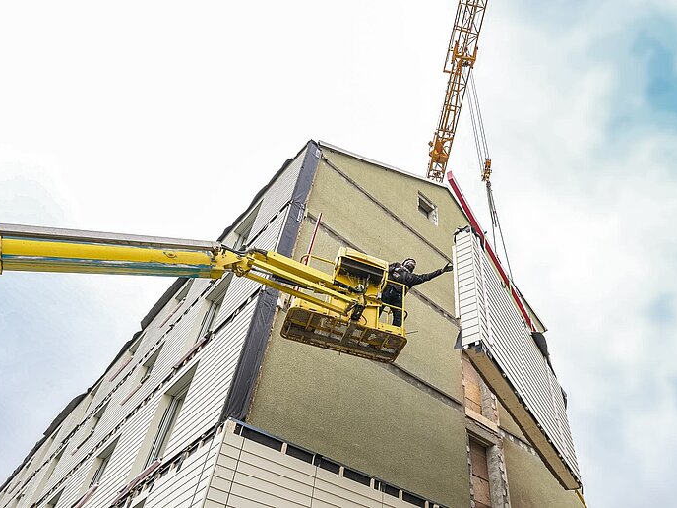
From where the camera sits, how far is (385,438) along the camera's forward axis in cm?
1239

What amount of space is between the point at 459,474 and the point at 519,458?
4175 millimetres

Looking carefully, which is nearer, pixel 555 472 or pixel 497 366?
pixel 497 366

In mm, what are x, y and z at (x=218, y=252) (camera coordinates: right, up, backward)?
(-2171, 27, -9865)

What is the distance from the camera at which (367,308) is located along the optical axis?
33.2 ft

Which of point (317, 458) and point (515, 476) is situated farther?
point (515, 476)

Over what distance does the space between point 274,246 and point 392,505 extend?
658 centimetres

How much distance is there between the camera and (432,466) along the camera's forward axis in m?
13.0

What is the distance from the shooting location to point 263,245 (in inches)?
585

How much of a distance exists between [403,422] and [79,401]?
978 inches

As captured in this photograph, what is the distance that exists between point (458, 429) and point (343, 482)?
5012mm

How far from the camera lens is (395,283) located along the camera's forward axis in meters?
10.7

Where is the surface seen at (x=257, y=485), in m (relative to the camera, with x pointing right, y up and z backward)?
(-1.40, -4.01, -9.37)

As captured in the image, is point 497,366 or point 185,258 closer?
point 185,258

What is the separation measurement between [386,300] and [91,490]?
11191 mm

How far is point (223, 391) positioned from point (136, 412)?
7.11 meters

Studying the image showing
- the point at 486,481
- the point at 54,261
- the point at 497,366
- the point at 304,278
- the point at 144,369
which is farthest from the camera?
the point at 144,369

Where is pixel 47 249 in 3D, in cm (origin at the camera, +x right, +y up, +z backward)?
(-442, 7, -832)

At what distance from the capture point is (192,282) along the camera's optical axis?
2211cm

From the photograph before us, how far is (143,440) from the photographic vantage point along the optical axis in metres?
13.8

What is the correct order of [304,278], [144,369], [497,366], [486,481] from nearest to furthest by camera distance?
1. [304,278]
2. [497,366]
3. [486,481]
4. [144,369]

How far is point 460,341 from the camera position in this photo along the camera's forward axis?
1262cm

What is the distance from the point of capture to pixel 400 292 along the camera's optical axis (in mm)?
10858
